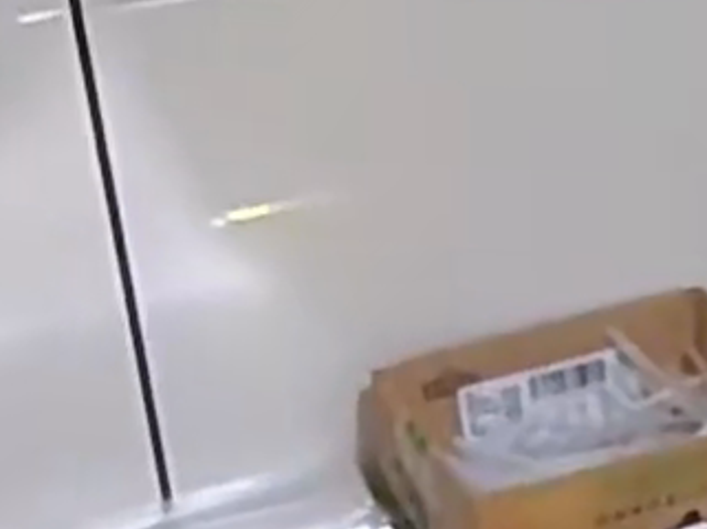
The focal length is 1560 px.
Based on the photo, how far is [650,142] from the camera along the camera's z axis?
0.98m

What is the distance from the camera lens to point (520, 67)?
0.93 m

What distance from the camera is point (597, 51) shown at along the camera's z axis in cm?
94.5

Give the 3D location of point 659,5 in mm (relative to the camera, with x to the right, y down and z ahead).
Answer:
(187, -157, 957)

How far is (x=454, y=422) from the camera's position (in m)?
0.76

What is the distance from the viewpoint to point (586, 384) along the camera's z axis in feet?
2.56

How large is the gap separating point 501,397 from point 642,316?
0.288 ft

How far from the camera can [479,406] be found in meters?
0.76

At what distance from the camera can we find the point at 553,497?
664 mm

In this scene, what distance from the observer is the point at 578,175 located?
96.1 centimetres

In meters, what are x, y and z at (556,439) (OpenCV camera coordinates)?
(0.101, 0.087, 0.770)

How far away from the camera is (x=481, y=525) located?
65.7 centimetres

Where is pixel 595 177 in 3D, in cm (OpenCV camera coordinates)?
(15.0, -5.4, 96.7)
